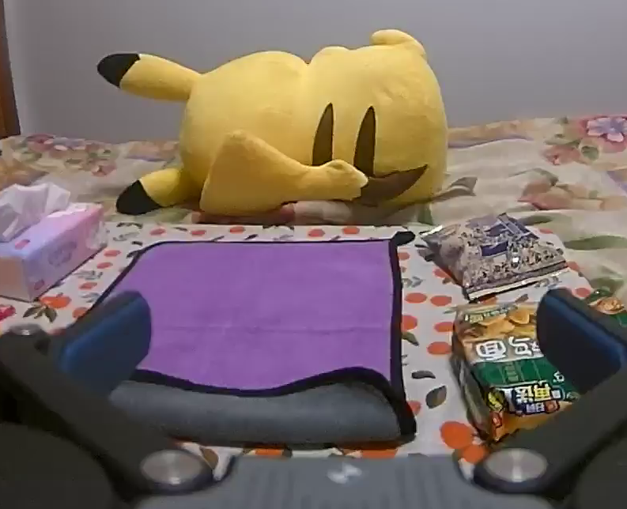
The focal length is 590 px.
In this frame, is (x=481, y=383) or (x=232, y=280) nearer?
(x=481, y=383)

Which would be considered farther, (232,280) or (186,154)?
(186,154)

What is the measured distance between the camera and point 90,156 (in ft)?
3.603

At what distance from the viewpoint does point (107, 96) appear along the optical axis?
1.939m

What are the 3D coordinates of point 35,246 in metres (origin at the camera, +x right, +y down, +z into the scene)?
(-0.290, 0.000, 0.565)

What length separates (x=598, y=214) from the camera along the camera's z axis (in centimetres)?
70.1

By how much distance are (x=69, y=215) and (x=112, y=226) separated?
122 mm

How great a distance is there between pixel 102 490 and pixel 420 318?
1.542 ft

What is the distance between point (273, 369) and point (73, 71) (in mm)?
1847

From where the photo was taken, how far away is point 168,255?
0.658 metres

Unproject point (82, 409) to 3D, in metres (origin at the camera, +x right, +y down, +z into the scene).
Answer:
(-0.030, 0.021, 0.071)

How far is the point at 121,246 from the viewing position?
70.0cm

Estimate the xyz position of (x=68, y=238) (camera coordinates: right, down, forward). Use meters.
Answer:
(-0.273, -0.011, 0.615)

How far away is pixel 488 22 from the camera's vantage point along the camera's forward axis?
164.2cm

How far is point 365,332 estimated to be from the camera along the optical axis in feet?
1.617

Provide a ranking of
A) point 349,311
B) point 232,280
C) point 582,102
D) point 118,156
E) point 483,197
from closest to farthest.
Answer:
point 349,311, point 232,280, point 483,197, point 118,156, point 582,102

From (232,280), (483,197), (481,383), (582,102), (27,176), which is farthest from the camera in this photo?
(582,102)

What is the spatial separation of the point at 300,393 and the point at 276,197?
0.393 metres

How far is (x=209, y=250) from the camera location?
0.663 meters

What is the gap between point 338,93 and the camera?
763mm

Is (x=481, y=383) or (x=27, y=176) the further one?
(x=27, y=176)

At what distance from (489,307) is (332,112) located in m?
0.416

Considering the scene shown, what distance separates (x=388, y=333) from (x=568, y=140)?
0.688 meters
